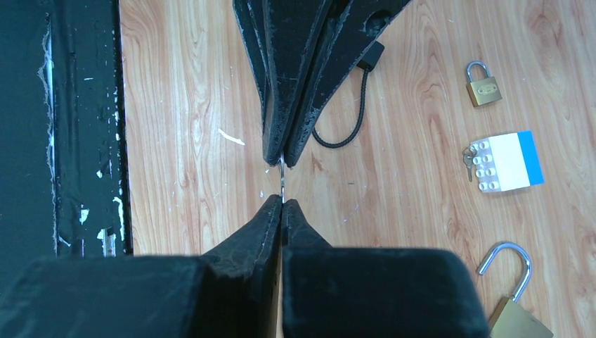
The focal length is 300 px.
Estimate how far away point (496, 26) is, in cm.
40.5
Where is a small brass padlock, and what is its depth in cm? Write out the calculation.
Pixel: (483, 88)
Edges: (466, 88), (494, 77)
Size in the image = √((494 - 466)² + (88 - 77)²) = 30 px
True size ≈ 3.9 cm
Depth = focal length × true size / size in the image = 300 × 3.9 / 30 = 39.0 cm
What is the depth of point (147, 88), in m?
0.33
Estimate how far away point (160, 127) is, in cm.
32.8
